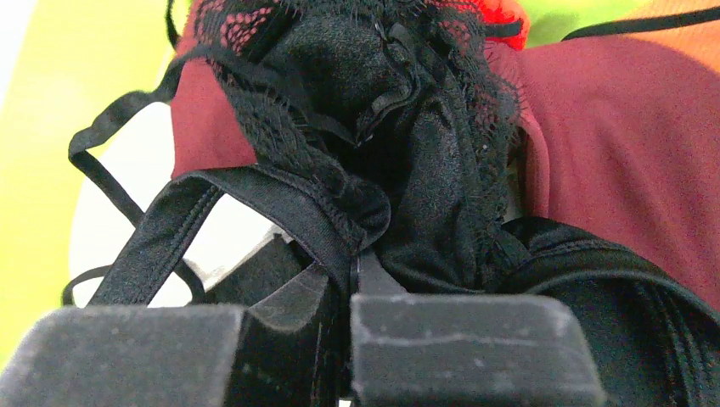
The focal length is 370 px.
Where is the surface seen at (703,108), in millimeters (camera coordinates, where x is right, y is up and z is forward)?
(136, 37, 147)

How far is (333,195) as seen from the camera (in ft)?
0.364

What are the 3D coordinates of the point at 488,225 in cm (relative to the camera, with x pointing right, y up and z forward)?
(3.6, -0.7, 10.9)

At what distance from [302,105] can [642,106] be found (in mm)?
140

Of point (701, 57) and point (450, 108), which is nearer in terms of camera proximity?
point (450, 108)

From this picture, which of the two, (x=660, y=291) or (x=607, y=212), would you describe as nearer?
(x=660, y=291)

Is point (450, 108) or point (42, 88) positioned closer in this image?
point (450, 108)

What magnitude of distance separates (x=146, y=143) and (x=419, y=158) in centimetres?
14.0

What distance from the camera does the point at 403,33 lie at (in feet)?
0.328

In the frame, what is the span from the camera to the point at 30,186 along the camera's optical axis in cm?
16.2

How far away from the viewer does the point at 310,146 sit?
0.107m

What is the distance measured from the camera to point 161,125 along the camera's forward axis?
177 millimetres

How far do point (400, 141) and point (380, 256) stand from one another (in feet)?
0.117

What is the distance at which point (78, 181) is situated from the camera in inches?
6.88

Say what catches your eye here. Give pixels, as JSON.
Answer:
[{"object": "black lace bra", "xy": [407, 127]}]

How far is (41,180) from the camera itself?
0.164 meters

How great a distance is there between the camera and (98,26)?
0.169 m

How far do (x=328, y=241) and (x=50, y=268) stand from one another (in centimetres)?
15.2
